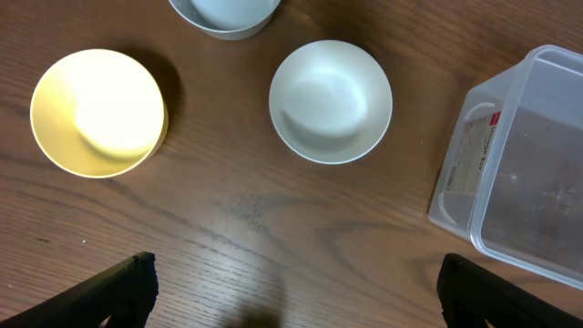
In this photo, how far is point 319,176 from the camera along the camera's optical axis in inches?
12.88

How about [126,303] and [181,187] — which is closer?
[126,303]

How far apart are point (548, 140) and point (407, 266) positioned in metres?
0.223

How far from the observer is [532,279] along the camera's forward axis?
340 mm

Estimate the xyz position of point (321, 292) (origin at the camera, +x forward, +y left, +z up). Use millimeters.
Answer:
(325, -31, -139)

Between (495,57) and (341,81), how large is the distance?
18.7cm

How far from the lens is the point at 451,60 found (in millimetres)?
339

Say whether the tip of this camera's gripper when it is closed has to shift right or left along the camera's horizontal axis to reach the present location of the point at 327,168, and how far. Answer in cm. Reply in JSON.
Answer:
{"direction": "right", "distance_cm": 3.9}

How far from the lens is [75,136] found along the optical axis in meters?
0.302

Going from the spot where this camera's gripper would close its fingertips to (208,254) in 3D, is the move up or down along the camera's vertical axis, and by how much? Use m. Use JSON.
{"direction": "down", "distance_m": 0.062}

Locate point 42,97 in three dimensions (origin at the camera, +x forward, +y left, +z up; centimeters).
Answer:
(26.9, 23.0, 6.3)

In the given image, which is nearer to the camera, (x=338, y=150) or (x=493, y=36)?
(x=338, y=150)

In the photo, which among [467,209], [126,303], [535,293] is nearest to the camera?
[126,303]

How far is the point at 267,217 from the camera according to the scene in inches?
12.72

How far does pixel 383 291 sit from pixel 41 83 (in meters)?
0.397

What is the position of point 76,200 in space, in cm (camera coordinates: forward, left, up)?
(31.1, 23.1, -3.8)

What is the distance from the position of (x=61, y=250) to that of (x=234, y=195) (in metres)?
0.191

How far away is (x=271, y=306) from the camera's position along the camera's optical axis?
0.322 meters

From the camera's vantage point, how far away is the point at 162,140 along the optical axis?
318 mm

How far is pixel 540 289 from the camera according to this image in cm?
34.0

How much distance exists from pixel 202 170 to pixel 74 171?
0.115 metres

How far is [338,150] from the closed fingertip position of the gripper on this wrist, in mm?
233

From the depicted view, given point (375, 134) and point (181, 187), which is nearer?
point (375, 134)

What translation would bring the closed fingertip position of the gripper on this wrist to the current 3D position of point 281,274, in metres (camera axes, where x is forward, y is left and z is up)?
(0.228, 0.011, -0.085)

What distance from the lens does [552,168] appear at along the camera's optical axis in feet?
1.124

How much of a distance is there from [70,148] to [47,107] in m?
0.042

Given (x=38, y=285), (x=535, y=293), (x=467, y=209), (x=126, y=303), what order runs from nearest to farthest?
(x=126, y=303) → (x=467, y=209) → (x=38, y=285) → (x=535, y=293)
